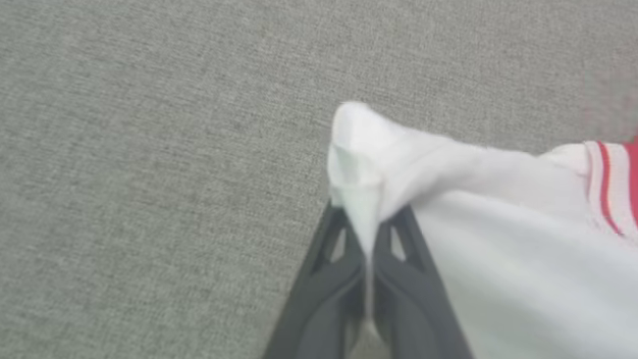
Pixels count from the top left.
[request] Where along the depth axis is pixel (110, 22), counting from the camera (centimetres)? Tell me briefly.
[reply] I'd say 20.3 cm.
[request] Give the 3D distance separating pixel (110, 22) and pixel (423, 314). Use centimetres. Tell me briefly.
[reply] My estimate is 18.2 cm.
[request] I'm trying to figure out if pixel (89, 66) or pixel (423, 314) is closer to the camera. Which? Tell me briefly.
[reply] Pixel (423, 314), it seems.
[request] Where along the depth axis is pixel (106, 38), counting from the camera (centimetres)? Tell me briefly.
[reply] 19.8 cm, roughly.
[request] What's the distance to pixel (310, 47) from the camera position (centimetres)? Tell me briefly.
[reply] Approximately 20.9 cm.
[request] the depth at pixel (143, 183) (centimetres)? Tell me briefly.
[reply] It's 16.9 cm away.
